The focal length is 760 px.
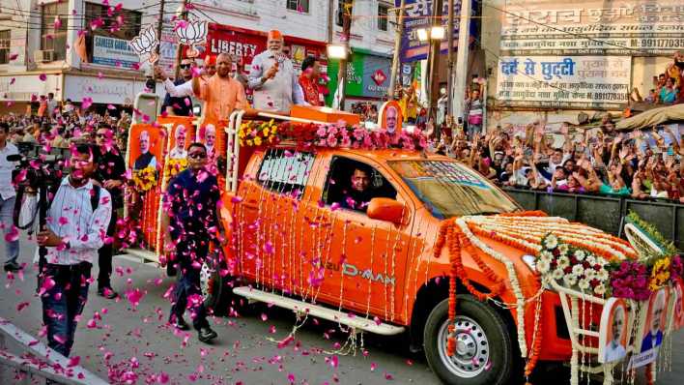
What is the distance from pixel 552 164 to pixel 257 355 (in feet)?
29.2

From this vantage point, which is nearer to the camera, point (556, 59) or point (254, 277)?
point (254, 277)

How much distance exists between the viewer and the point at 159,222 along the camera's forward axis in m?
8.54

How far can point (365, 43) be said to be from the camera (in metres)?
43.0

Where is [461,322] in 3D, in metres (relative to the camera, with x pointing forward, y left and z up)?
(5.96, -0.94, -1.02)

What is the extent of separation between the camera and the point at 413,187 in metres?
6.55

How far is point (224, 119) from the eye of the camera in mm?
8422

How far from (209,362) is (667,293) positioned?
3.76m

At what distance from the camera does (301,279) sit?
7090mm

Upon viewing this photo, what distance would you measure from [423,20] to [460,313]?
2066cm

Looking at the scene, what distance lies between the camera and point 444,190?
671 cm

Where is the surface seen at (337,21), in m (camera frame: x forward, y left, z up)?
(41.72, 0.24, 9.42)

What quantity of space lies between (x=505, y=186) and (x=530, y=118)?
37.1ft

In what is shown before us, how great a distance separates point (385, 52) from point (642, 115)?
27029 mm

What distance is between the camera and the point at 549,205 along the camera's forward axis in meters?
12.9

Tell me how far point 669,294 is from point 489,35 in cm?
2074

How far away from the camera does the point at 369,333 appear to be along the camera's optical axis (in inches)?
303

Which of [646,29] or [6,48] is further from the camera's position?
[6,48]

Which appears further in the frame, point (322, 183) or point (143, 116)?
point (143, 116)

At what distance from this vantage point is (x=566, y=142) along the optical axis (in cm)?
1478

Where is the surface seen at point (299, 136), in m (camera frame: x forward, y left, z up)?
(7.36, 0.42, 0.54)

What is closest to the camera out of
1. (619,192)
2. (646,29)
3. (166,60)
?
(619,192)

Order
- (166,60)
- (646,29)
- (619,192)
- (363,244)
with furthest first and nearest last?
(166,60)
(646,29)
(619,192)
(363,244)
